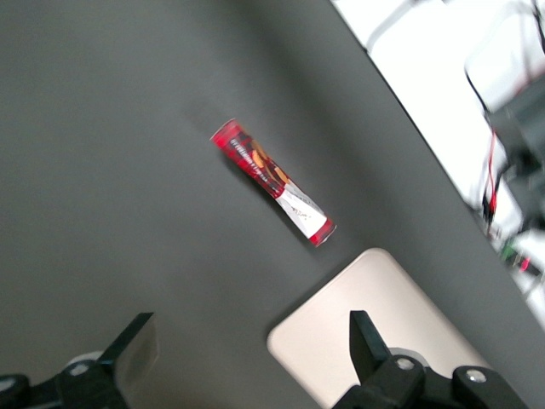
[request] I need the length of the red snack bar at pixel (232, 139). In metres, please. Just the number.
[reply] 0.213
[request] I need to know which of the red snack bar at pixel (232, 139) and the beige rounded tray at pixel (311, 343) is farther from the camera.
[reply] beige rounded tray
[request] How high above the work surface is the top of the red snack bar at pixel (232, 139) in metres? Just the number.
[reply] 0.109
